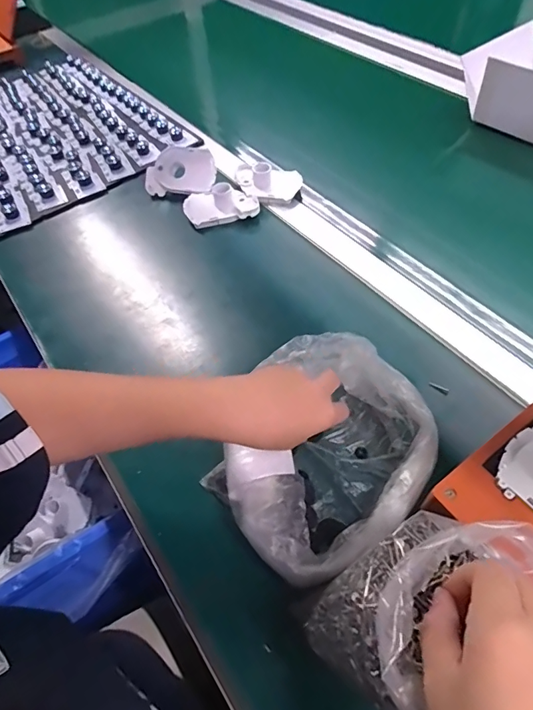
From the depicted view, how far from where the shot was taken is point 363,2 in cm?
152.6

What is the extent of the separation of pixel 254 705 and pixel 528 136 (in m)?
0.79

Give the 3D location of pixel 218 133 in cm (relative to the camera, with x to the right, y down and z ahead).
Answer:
(-15.3, -71.5, 140.6)

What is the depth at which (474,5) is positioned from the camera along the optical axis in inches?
58.27

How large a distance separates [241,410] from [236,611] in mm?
158

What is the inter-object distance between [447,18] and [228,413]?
72.75 inches

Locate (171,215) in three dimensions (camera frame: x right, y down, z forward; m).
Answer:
(-0.134, -0.196, 0.615)

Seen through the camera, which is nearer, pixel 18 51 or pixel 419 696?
pixel 419 696

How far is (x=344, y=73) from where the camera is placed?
1.10 metres

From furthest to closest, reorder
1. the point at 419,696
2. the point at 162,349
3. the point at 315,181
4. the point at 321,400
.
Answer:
the point at 315,181 > the point at 162,349 > the point at 321,400 > the point at 419,696

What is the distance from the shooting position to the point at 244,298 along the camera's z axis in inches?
20.61

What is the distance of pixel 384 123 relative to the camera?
1142 millimetres

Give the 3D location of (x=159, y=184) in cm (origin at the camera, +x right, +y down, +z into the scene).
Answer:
(-15.6, -25.0, 63.6)

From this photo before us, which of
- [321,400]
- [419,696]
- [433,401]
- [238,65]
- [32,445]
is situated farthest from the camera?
[238,65]

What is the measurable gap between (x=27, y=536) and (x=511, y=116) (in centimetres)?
100.2

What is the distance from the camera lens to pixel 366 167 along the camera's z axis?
1.27 meters

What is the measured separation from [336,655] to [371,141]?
1.23 meters

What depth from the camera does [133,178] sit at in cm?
67.0

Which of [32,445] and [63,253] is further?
[63,253]

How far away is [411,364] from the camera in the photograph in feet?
1.48

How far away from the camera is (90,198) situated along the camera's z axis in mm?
655

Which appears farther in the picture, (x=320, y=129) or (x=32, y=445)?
(x=320, y=129)

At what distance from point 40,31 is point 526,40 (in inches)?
39.72
